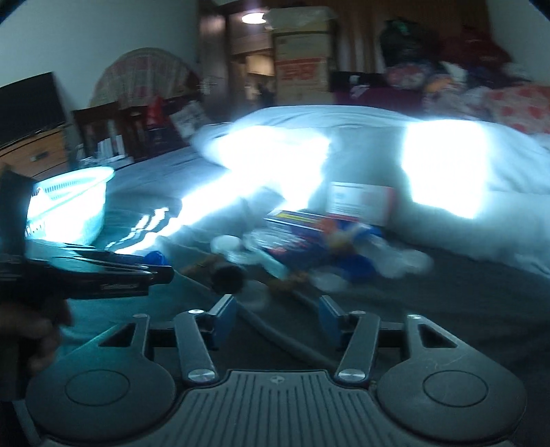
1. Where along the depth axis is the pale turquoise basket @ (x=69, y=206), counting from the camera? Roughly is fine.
Roughly 31 cm.
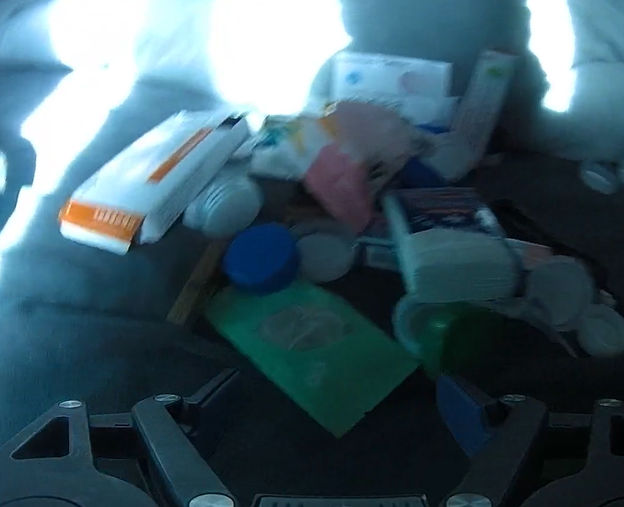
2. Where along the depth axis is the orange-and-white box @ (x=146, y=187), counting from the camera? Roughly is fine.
Roughly 24 cm.
